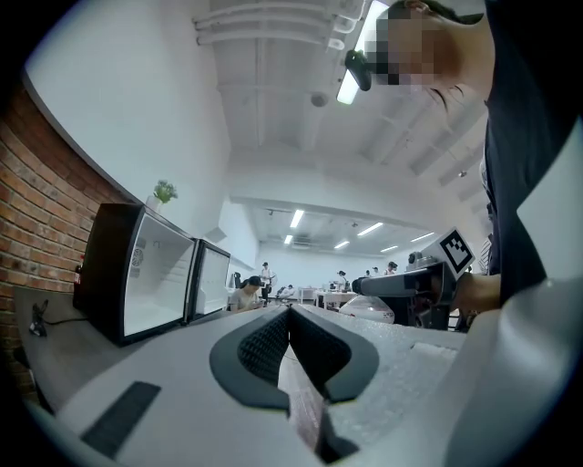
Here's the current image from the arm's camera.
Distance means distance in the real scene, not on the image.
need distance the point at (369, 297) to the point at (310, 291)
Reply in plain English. Between the point at (369, 297) and the point at (310, 291), the distance is 5.71 m.
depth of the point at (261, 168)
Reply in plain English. The distance between the camera and the point at (261, 168) comes out to 2.09 m.
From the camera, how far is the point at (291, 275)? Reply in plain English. In this image, the depth of the point at (291, 275) is roughly 5.36 m.
